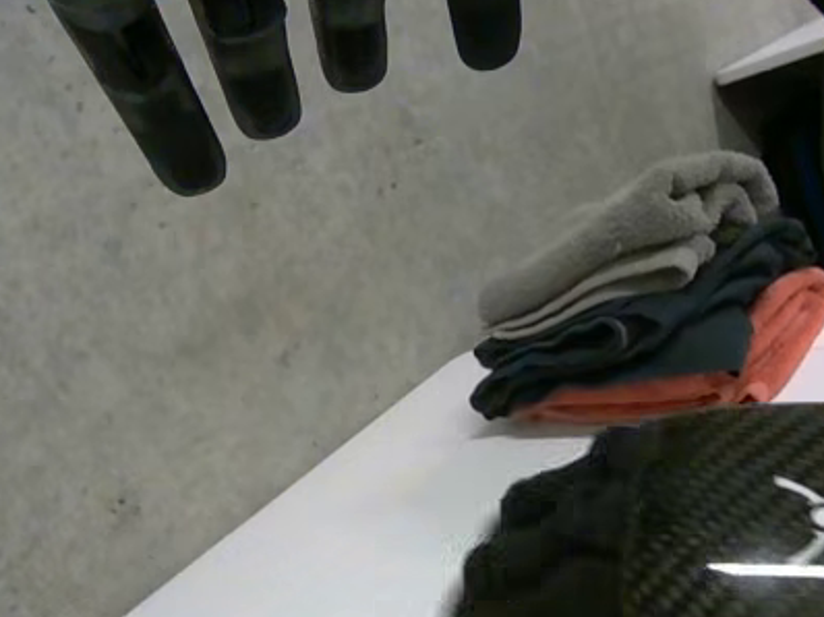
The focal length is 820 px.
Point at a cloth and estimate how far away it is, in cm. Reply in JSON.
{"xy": [684, 197], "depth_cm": 54.1}
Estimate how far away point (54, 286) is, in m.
0.618
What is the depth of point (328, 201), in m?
0.838
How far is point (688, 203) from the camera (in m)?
0.535
